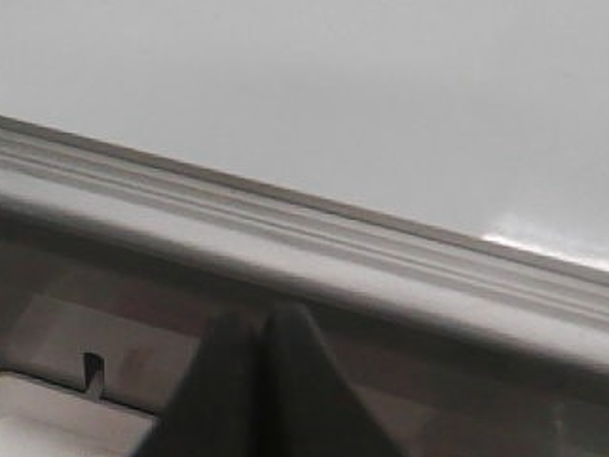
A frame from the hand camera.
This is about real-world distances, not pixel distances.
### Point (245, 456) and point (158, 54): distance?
Approximately 13.9 centimeters

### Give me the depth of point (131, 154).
Approximately 20.4 centimeters

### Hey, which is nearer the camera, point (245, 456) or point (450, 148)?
Point (245, 456)

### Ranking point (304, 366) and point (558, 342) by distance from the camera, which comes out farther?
Point (558, 342)

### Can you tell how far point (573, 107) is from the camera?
Approximately 20.0 centimeters

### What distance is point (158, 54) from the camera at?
Approximately 20.6 centimeters

